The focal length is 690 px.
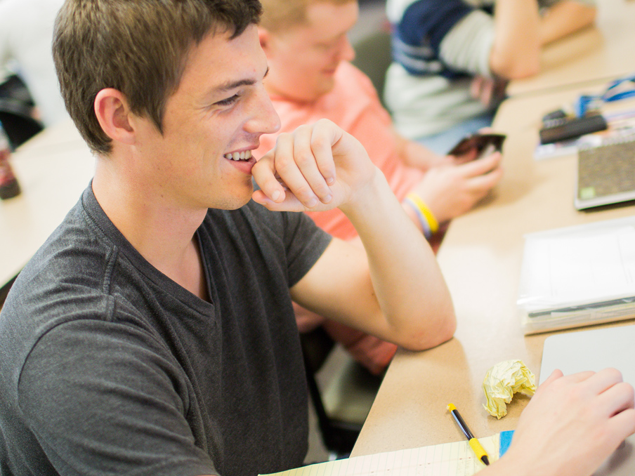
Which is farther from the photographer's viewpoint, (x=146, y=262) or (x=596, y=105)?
(x=596, y=105)

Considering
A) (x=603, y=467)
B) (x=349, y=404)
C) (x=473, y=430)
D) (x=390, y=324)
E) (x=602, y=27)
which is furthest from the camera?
(x=602, y=27)

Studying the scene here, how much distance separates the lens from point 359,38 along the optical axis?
8.31ft

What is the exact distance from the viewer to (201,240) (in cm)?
105

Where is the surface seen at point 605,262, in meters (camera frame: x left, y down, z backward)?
(-0.44, 0.04, -1.01)

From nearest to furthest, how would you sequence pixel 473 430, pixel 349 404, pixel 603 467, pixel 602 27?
pixel 603 467 → pixel 473 430 → pixel 349 404 → pixel 602 27

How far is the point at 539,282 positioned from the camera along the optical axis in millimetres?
1014

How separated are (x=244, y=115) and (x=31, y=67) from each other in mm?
2597

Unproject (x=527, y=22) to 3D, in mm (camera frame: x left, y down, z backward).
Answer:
(-590, -607, -1896)

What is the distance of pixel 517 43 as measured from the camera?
1887 mm

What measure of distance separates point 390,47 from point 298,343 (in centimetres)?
166

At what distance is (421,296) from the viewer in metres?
1.01

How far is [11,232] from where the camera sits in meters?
1.90

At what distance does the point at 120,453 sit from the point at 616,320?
0.66 m

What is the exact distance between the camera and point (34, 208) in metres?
2.01

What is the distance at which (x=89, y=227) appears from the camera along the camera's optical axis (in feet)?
2.94

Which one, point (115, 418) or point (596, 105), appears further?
point (596, 105)

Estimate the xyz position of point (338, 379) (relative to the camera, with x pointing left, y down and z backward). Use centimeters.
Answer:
(-5, 30, -147)

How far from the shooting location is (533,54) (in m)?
1.91

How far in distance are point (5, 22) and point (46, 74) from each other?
0.83 feet

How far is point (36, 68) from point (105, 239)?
2559 mm

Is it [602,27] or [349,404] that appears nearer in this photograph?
[349,404]

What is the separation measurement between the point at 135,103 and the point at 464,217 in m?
0.75
